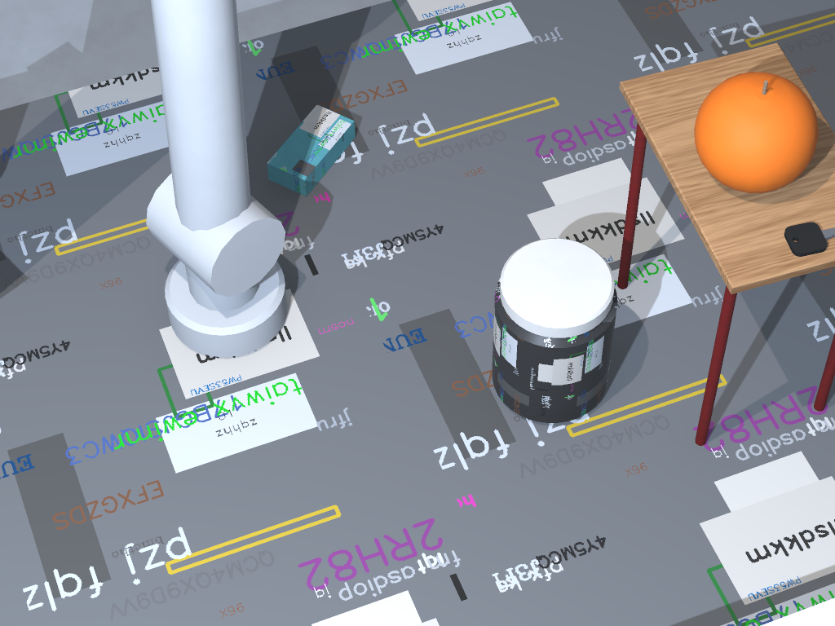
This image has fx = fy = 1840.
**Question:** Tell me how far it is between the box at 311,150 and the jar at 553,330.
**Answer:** About 0.3m, straight-line.

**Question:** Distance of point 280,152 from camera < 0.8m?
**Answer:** No.

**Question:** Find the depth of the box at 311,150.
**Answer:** Roughly 1.4m from the viewpoint.

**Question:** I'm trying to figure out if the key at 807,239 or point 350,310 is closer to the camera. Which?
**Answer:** The key at 807,239.

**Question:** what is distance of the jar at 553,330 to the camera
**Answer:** It's 1.2m away.

